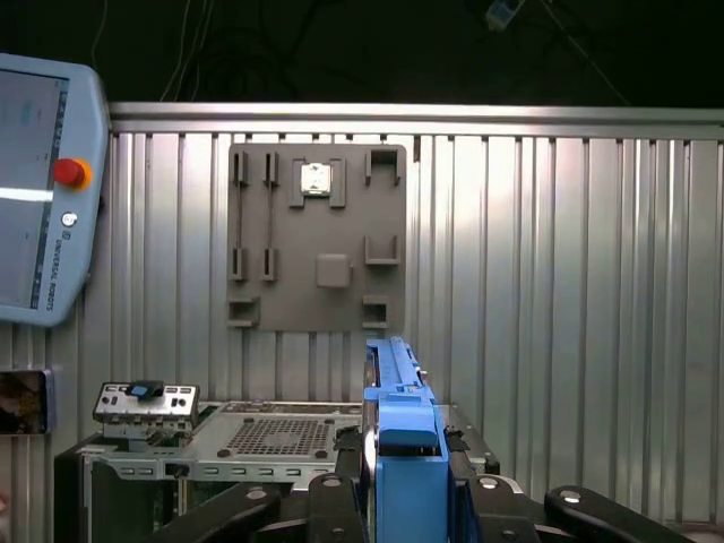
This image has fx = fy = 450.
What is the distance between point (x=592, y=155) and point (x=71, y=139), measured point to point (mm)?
Roughly 598 millimetres.

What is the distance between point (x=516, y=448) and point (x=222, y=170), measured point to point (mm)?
Roughly 480 millimetres.

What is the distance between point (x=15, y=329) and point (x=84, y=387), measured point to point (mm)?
Roughly 109 millimetres.

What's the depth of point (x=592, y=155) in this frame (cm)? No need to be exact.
It's about 53 centimetres away.

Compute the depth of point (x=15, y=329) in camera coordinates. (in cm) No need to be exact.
About 53 centimetres.

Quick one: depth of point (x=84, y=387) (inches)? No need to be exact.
21 inches, roughly.

